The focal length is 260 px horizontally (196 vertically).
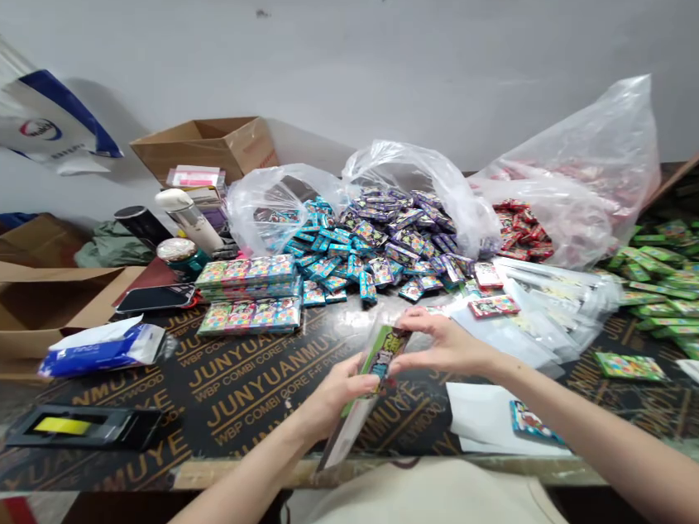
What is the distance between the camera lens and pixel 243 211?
1.872 feet

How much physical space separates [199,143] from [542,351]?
0.99m

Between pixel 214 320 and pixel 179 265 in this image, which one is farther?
pixel 179 265

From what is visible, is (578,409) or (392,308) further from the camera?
(392,308)

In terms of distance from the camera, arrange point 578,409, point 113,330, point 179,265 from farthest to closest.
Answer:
point 179,265, point 113,330, point 578,409

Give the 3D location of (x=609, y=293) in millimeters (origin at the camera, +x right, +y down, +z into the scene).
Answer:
(529, 83, 528)

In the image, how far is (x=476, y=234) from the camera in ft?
1.92

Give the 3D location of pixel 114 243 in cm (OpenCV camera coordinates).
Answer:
(-114.3, -12.9, 127.3)

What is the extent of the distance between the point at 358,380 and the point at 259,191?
55.5 cm

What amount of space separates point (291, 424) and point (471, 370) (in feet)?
0.64

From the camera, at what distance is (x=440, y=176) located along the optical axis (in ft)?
1.98

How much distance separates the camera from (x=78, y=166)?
110.6 centimetres

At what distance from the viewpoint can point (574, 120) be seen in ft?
2.02

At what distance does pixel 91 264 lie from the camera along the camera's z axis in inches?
50.72

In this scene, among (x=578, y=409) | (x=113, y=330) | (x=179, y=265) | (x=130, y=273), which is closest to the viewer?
(x=578, y=409)

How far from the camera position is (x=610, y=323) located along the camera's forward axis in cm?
52.3

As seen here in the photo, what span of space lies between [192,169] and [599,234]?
1038 millimetres

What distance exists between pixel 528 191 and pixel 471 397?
0.53 m

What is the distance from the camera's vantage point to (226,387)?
46.1cm

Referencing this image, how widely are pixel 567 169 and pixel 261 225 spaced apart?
0.85 metres

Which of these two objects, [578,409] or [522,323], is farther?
[522,323]

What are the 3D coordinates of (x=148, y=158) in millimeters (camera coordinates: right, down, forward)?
(-561, -389, 712)

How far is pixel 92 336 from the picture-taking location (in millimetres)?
481
